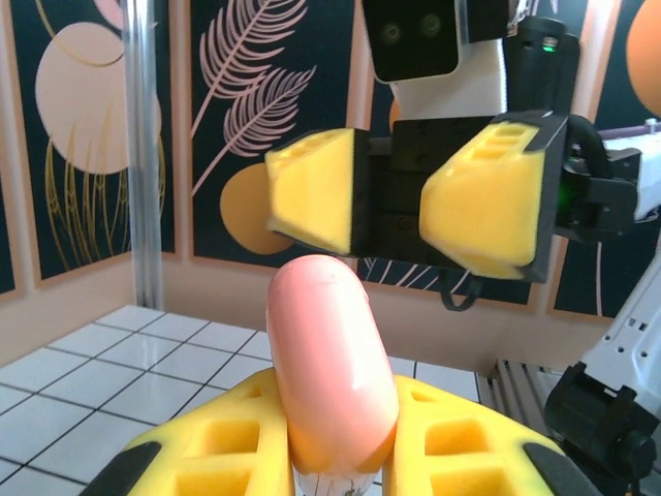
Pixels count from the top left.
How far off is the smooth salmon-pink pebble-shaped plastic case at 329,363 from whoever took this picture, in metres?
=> 0.067 metres
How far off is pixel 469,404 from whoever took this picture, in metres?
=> 0.073 metres
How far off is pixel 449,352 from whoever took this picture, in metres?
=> 0.766 metres
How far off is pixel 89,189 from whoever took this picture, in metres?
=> 0.724 metres
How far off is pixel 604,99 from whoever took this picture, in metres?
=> 0.635 metres
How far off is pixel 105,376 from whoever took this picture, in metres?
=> 0.604 metres
